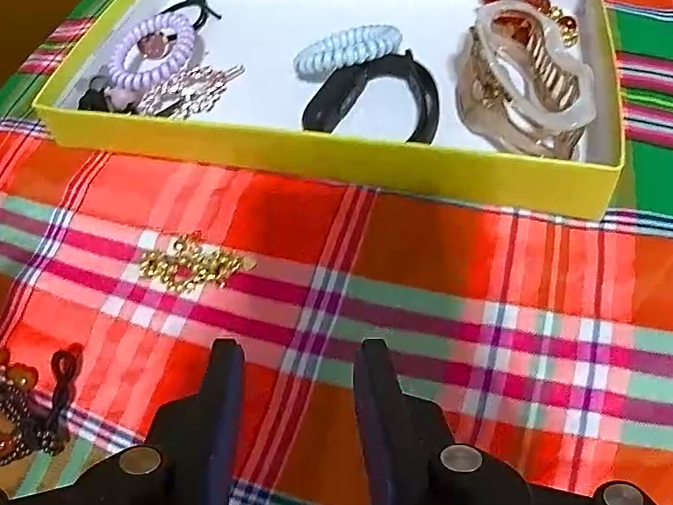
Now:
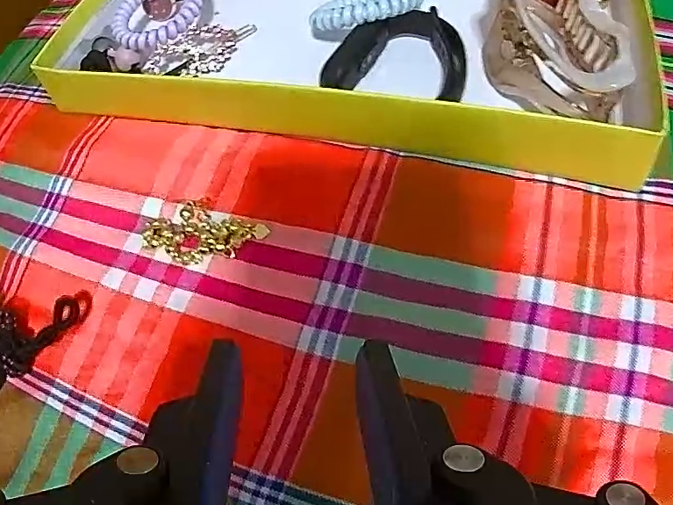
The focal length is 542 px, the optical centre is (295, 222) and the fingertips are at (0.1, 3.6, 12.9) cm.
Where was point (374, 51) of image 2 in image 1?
[353, 92]
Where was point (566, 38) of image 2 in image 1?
[535, 76]
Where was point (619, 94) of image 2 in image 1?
[581, 131]
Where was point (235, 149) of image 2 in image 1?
[225, 185]
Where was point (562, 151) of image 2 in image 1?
[525, 186]
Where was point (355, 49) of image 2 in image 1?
[335, 92]
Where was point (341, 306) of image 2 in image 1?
[321, 331]
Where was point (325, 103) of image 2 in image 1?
[307, 144]
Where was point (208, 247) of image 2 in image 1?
[200, 277]
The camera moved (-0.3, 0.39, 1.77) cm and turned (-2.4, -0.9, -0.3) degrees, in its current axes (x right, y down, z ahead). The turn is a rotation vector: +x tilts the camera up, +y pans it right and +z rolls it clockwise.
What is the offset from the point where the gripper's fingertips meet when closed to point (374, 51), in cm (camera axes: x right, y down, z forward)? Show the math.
Match in image 1: (353, 92)
Lens distortion: too large to triangulate
Depth ≈ 21.9 cm
Right of the camera ≈ 3.3 cm
Down from the camera ≈ -7.2 cm
From the fingertips = (right, down, depth) - fingertips = (3.3, -7.2, 21.9) - (0.1, 3.6, 12.9) = (3.2, -10.8, 9.0) cm
Would closing now pinch that exact spot? no
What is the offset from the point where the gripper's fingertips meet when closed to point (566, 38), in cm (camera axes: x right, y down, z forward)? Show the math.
Match in image 1: (535, 76)
Lens distortion: too large to triangulate
Depth ≈ 18.0 cm
Right of the camera ≈ 10.4 cm
Down from the camera ≈ -7.0 cm
From the fingertips = (right, down, depth) - fingertips = (10.4, -7.0, 18.0) - (0.1, 3.6, 12.9) = (10.3, -10.6, 5.1) cm
Would closing now pinch that exact spot? no
